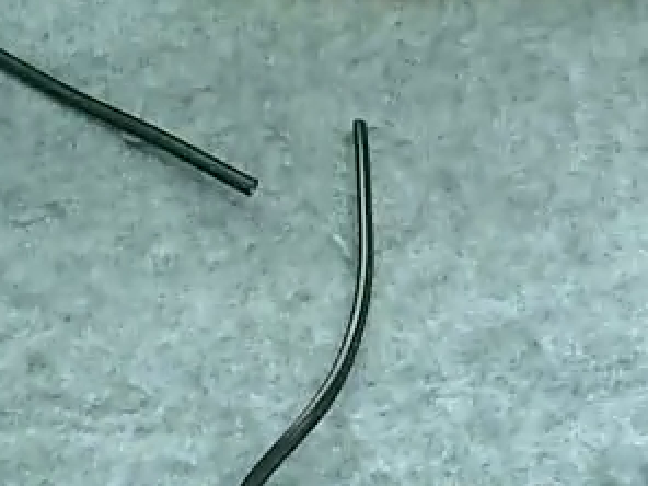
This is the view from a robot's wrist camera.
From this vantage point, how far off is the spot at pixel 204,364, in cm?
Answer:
28.3 cm
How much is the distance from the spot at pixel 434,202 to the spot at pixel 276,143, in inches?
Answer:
2.0 in
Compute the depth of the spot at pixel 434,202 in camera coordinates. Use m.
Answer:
0.295 m
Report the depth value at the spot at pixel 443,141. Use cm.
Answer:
30.2 cm
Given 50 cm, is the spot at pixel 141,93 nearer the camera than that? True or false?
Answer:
true
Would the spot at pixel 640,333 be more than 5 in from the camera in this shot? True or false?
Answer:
true
